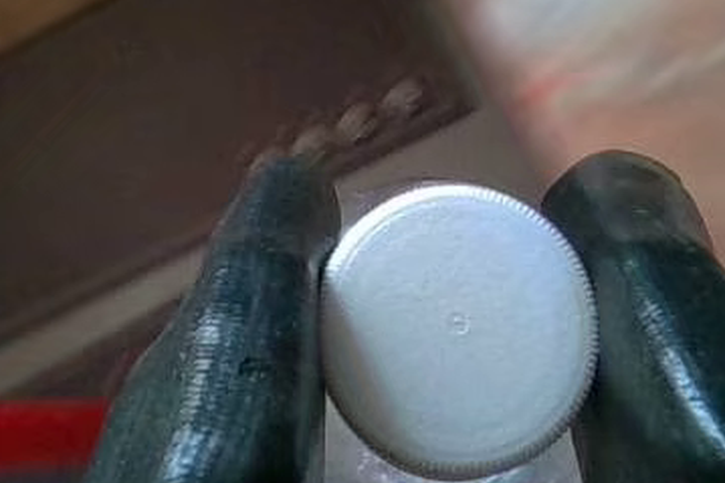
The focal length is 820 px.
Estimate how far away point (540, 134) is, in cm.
22.0
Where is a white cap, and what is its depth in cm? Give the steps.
Pixel: (461, 322)
Edges: (459, 184), (459, 477)
Size in pixels = 477 − 184 = 293 px
Actual size ≈ 2.8 cm
Distance = focal length × actual size ÷ size in pixels = 820 × 2.8 ÷ 293 = 7.8 cm
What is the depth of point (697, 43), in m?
0.219
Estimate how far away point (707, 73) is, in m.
0.214
